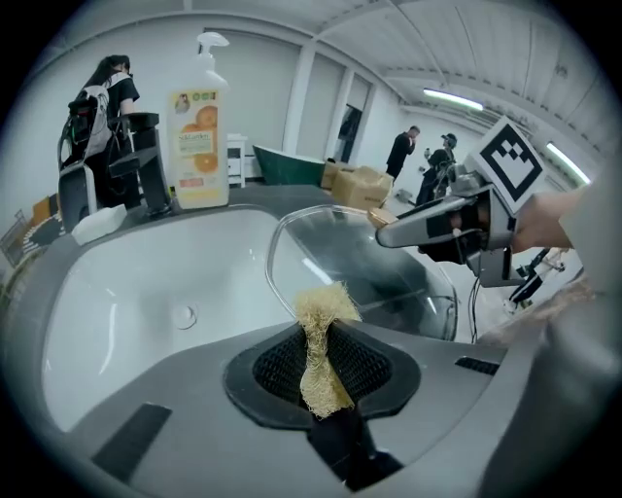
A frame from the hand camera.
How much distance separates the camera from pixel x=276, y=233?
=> Depth: 21.4cm.
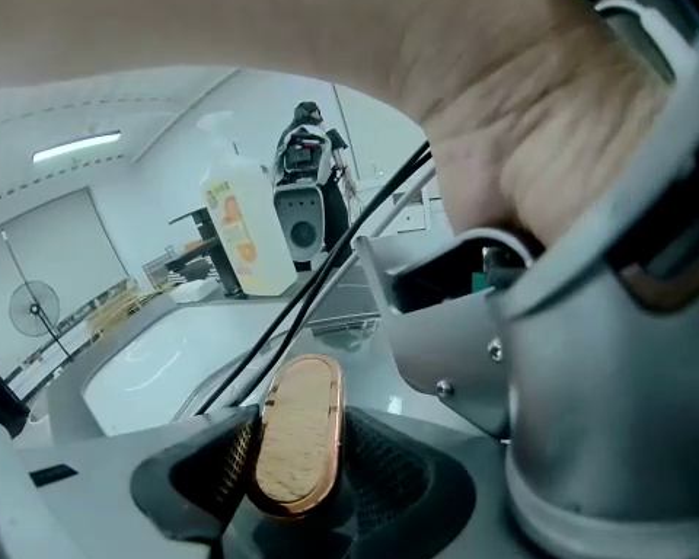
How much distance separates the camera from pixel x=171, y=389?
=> Depth: 20.2cm.
